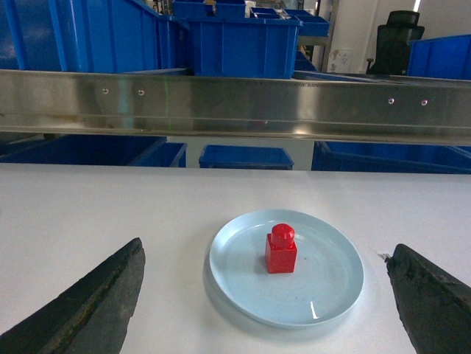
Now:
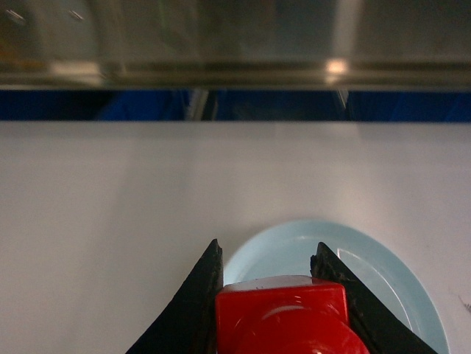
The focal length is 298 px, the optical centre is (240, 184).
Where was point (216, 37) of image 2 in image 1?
[218, 105]
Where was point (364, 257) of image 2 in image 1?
[313, 230]
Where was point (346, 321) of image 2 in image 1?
on the gripper
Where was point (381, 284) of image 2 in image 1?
[324, 244]
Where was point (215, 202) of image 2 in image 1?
[212, 207]
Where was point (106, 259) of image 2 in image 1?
[134, 235]
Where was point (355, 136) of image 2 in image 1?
[305, 177]
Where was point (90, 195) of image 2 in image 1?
[120, 203]
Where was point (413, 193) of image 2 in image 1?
[344, 204]
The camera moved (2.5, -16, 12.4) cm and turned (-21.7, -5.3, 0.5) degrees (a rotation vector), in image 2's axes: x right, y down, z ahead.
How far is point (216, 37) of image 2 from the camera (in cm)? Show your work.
Same point in image 1: (218, 105)
Lens distortion: small
Without the rotation = (218, 105) rotated by (21.7, 5.3, -0.5) degrees = (243, -36)
Parallax in y = -36 - 37 = -73 px
Pixels from centre = -36 - 184 = -220 px
Depth = (focal length * move down - pixels from centre * move ahead) / parallax = (298 * (-16) - (-220) * 12.4) / (-73) = (-4768 - (-2728)) / (-73) = -2040 / (-73) = 27.9 cm
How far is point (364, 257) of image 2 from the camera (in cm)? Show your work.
Same point in image 1: (313, 230)
Lens distortion: small
Without the rotation = (313, 230) rotated by (21.7, 5.3, -0.5) degrees = (345, 114)
Parallax in y = 114 - 257 = -143 px
Pixels from centre = 114 - 184 = -70 px
Depth = (focal length * move down - pixels from centre * move ahead) / parallax = (298 * (-16) - (-70) * 12.4) / (-143) = (-4768 - (-868)) / (-143) = -3900 / (-143) = 27.3 cm
